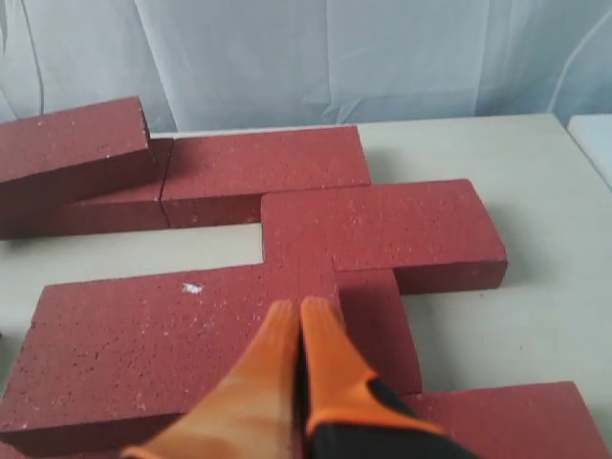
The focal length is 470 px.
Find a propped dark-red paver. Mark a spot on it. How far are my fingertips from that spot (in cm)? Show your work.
Where the fingertips would meet: at (302, 334), depth ≈ 12.0 cm
Propped dark-red paver: at (427, 229), depth ≈ 47.9 cm
Forward = object depth - fingertip depth = 47.9 - 12.0 = 35.9 cm
Right of the fingertips ≈ 12.6 cm
Down from the fingertips ≈ -1.1 cm
Straight-line distance = √(forward² + right² + down²) = √(35.9² + 12.6² + (-1.1)²) = 38.1 cm
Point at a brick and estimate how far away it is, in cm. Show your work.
Location: (220, 174)
Edges: (165, 183), (367, 169)
Apparent size = √((367 - 165)² + (183 - 169)²) = 202 px
True size ≈ 23.4 cm
Depth = focal length · true size / apparent size = 470 · 23.4 / 202 = 54.4 cm
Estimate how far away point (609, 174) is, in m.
0.592
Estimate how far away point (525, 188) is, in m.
0.588
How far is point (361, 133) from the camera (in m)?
0.686
